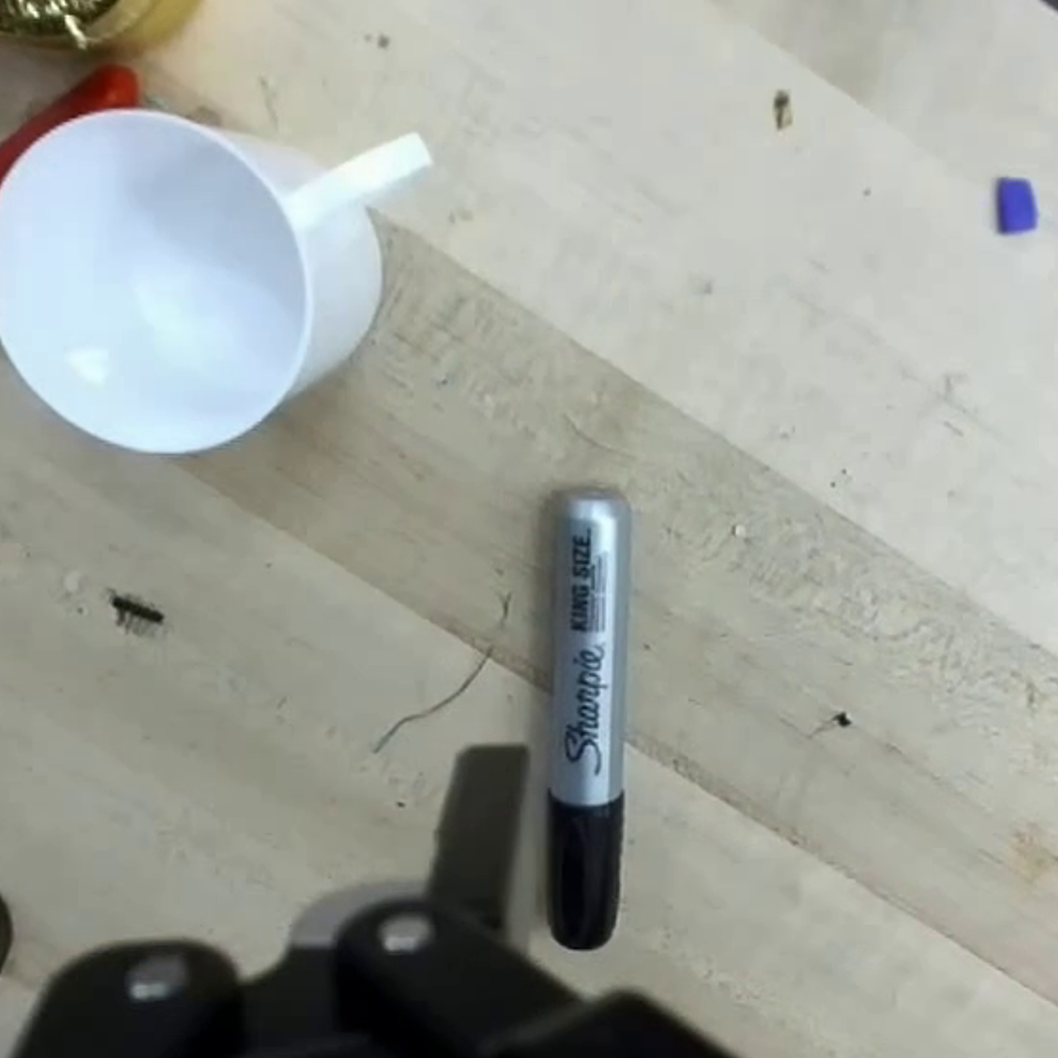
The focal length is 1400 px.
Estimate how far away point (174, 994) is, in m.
0.10
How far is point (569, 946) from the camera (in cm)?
42.2
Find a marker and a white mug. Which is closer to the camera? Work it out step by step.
Marker: at (586, 708), depth ≈ 39.5 cm
White mug: at (176, 279), depth ≈ 31.3 cm
Compare the depths: 31.3 < 39.5
Closer to the camera: white mug
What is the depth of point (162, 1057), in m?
0.10
